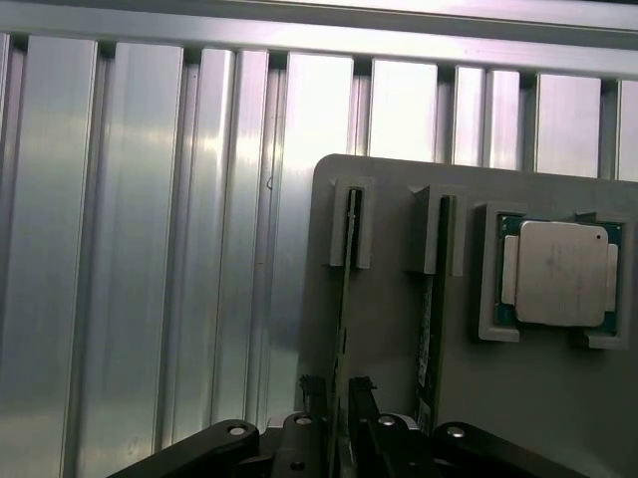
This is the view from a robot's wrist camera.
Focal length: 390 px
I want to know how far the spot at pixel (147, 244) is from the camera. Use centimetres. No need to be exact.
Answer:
18
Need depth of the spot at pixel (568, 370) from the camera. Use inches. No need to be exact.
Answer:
7
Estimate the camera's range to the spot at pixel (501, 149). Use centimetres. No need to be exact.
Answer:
18
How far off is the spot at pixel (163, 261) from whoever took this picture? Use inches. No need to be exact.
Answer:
7
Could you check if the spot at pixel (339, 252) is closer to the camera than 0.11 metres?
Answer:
no
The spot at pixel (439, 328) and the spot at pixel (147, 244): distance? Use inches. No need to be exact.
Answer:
5
